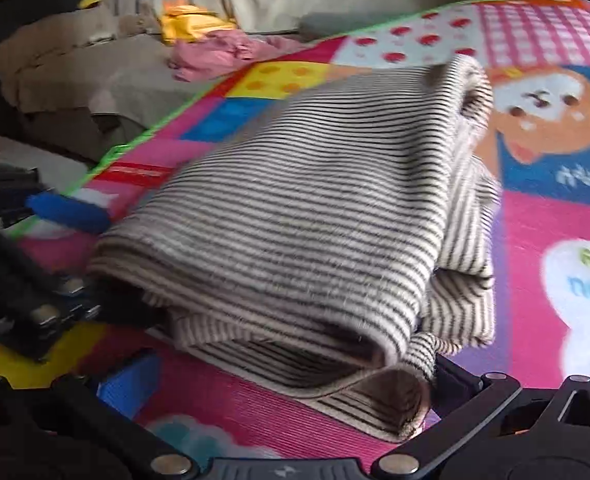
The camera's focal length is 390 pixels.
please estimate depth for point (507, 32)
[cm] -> Roughly 38 cm.
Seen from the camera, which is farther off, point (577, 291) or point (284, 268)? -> Point (577, 291).
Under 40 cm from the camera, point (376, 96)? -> Yep.
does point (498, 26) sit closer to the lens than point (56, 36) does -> Yep.
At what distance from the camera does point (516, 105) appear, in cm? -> Roughly 32 cm.
